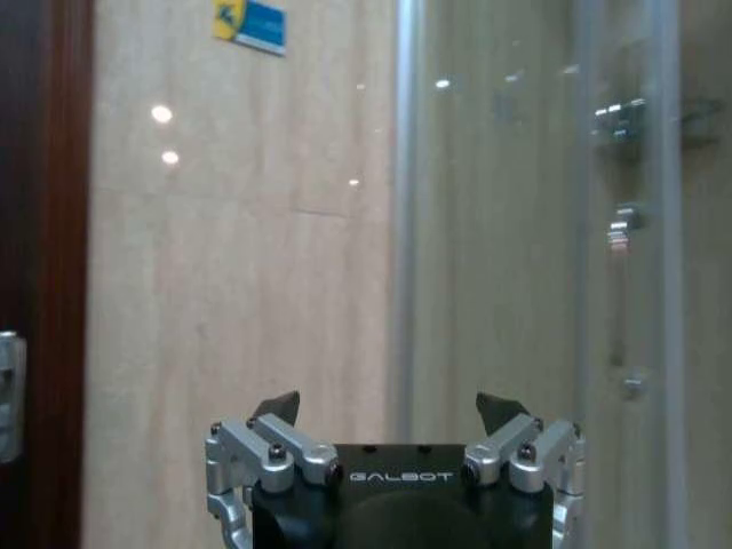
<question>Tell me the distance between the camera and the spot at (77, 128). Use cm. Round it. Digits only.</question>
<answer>51</answer>
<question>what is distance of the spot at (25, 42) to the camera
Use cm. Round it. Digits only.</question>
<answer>53</answer>
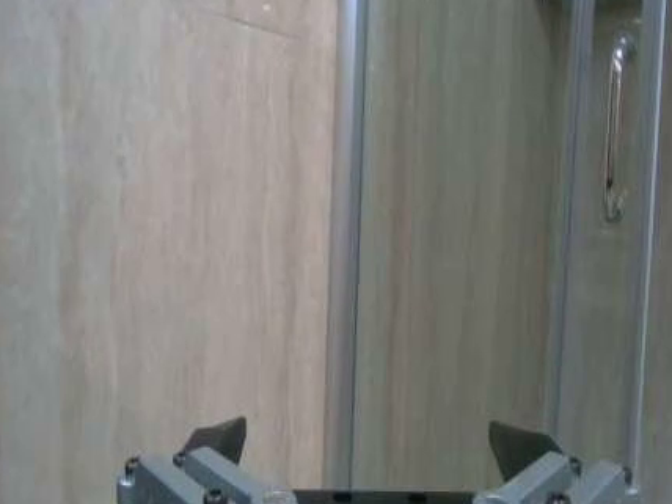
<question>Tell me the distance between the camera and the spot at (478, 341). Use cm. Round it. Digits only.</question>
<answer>67</answer>
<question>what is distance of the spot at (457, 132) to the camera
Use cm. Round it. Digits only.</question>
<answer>69</answer>
